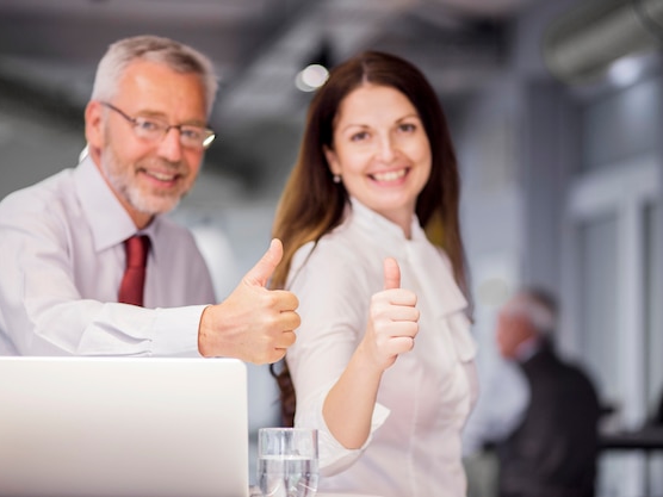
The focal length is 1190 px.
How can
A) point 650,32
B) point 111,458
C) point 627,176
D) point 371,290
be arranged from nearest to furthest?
point 111,458, point 371,290, point 650,32, point 627,176

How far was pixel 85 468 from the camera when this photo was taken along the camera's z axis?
1.88 metres

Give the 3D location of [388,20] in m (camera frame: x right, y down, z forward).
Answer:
(0.42, -1.69, 8.83)

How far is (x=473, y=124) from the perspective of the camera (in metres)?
11.0

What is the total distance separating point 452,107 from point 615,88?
2.40 meters

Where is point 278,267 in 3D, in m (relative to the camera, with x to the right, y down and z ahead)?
(-0.12, 0.04, 2.71)

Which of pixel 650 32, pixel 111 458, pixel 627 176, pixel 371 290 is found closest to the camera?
pixel 111 458

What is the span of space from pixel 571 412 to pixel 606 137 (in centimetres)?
386

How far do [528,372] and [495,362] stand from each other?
13.0ft

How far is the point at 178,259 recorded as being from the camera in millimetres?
2856

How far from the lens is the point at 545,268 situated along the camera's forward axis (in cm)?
929

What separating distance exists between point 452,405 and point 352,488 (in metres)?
0.31

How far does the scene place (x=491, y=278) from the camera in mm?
10756

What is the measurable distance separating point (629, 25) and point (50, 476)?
17.3ft

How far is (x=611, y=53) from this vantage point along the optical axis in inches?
272

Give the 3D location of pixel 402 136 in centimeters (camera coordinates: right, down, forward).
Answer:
(16, -26, 276)

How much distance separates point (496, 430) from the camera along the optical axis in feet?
22.8

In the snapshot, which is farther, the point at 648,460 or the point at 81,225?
the point at 648,460

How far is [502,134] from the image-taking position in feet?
34.6

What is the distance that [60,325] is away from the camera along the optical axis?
2.44 m

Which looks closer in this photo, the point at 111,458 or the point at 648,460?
the point at 111,458

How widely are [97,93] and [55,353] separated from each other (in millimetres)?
650
